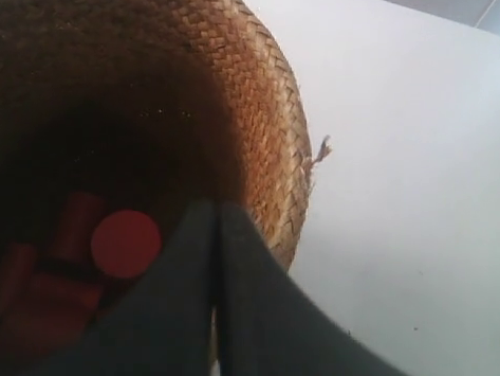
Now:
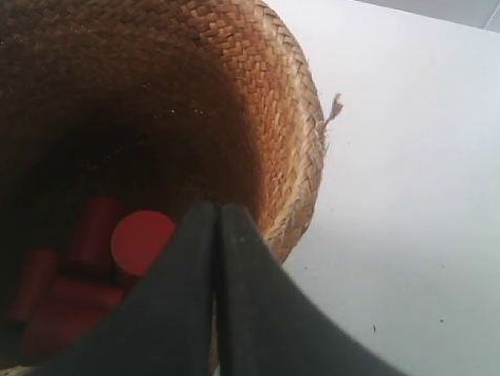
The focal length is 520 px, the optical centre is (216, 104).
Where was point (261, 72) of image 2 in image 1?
[251, 90]
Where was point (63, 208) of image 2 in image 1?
[45, 200]
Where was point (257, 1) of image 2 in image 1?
[250, 17]
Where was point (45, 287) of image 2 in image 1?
[24, 282]
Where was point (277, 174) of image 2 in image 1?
[260, 201]
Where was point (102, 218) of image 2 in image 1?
[83, 214]
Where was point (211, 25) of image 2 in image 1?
[203, 34]
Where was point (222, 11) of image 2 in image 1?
[214, 22]
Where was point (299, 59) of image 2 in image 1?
[290, 87]
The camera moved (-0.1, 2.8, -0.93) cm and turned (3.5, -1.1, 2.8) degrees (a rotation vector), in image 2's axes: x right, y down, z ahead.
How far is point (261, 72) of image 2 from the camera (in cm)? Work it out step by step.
In image 1: (251, 90)
Lens distortion: small
Without the rotation = (251, 90) rotated by (-3.5, 1.1, -2.8) degrees = (261, 120)
Parallax in y = 120 - 72 = 48 px
Pixels from centre = 120 - 104 = 16 px
Depth = (focal length * move down - pixels from centre * move ahead) / parallax = (520 * 2.8 - 16 * (-0.93)) / 48 = (1456 - (-14.88)) / 48 = 1470.88 / 48 = 30.6 cm
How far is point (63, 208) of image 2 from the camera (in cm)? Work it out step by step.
In image 1: (45, 200)
Lens distortion: small
Without the rotation = (45, 200) rotated by (-3.5, 1.1, -2.8) degrees = (59, 241)
Parallax in y = 241 - 208 = 33 px
Pixels from centre = 241 - 104 = 137 px
Depth = (focal length * move down - pixels from centre * move ahead) / parallax = (520 * 2.8 - 137 * (-0.93)) / 33 = (1456 - (-127.41)) / 33 = 1583.41 / 33 = 48.0 cm
